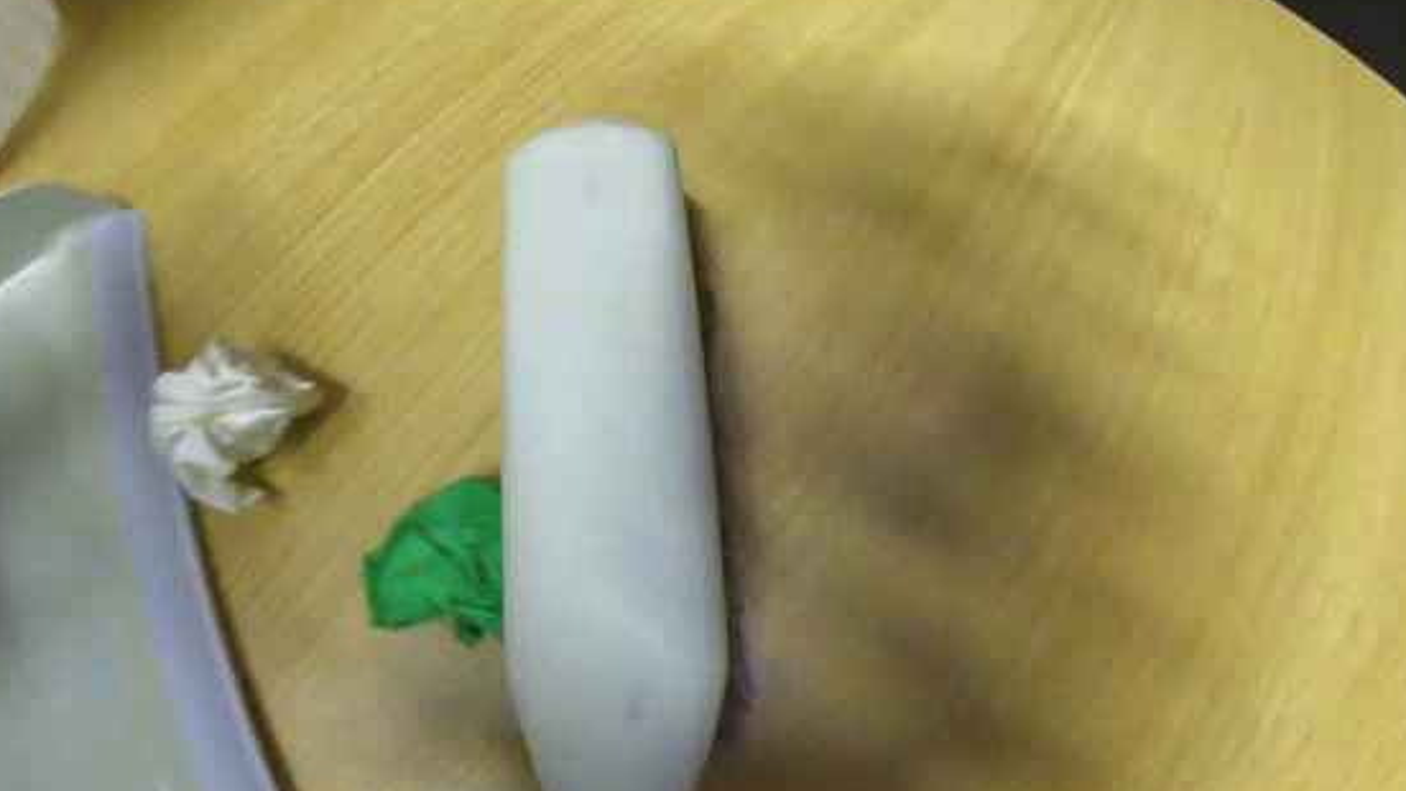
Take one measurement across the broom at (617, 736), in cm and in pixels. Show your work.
Actual span ≈ 2.7 cm
Endpoints: (523, 738), (714, 734)
Span in pixels = √((714 - 523)² + (738 - 734)²) = 191 px
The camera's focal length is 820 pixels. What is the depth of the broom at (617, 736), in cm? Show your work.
Depth = focal length × actual span / span in pixels = 820 × 2.7 / 191 = 11.6 cm
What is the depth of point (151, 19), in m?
0.249
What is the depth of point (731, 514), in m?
0.180
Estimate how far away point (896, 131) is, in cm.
18.9
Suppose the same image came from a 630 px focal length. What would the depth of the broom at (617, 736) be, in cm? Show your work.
Depth = focal length × actual span / span in pixels = 630 × 2.7 / 191 = 8.9 cm
